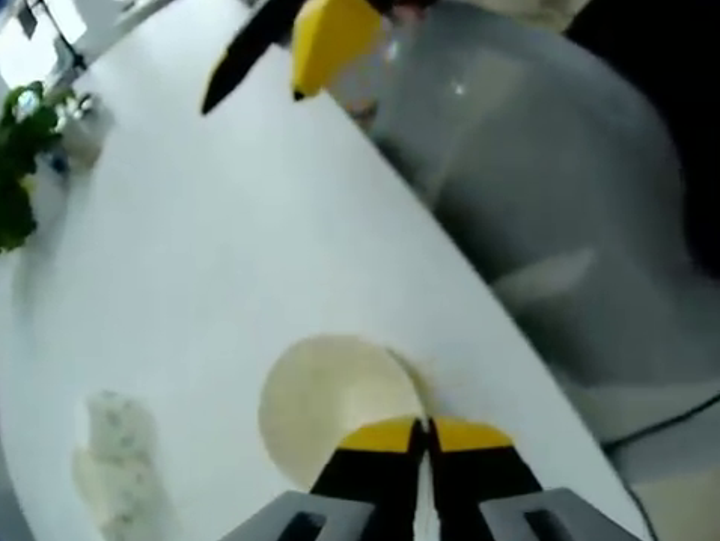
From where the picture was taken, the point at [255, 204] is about 31.1 centimeters away.
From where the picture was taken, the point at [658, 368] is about 14.8 centimeters away.
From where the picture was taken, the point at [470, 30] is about 18.8 centimeters away.
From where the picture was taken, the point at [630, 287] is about 16.4 centimeters away.
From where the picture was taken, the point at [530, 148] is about 20.4 centimeters away.
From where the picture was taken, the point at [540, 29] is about 15.2 centimeters away.
